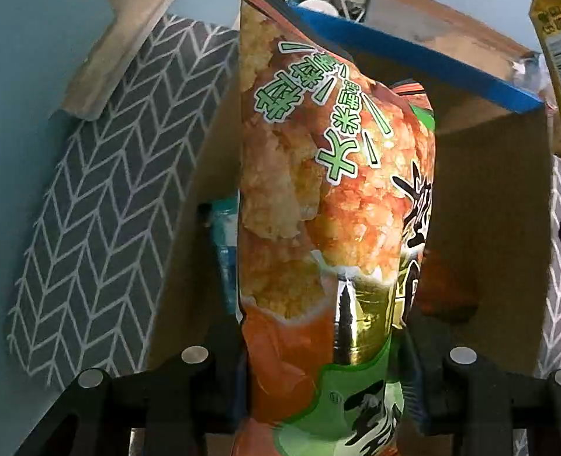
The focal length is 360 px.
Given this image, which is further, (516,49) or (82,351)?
(516,49)

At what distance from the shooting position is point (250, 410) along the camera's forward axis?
83mm

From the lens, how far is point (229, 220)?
0.214 meters

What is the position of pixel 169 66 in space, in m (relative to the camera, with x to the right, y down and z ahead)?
(-0.112, -0.153, 0.311)

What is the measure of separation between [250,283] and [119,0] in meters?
0.351

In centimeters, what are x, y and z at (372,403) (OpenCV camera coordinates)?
(2.2, 4.5, 8.1)

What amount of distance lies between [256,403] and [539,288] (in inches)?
7.84

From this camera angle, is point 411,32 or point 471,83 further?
point 411,32

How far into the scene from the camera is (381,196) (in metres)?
0.072

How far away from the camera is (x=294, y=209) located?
0.238 feet

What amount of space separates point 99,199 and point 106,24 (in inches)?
6.50

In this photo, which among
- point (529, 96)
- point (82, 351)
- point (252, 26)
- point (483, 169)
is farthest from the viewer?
point (483, 169)

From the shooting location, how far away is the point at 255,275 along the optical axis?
79mm

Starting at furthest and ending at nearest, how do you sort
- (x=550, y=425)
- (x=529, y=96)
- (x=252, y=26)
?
(x=529, y=96)
(x=252, y=26)
(x=550, y=425)

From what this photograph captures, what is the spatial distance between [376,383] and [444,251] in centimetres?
24.0

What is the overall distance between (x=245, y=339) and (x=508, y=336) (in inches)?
8.23

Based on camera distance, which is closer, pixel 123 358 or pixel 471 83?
pixel 471 83

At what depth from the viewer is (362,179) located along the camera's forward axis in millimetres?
70

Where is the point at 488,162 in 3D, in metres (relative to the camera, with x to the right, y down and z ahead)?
(0.185, -0.056, 0.277)

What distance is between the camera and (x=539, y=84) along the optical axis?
3.269 ft

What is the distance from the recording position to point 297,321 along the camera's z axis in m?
0.075

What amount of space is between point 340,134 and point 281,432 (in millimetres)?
72

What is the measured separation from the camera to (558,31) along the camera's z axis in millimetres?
92
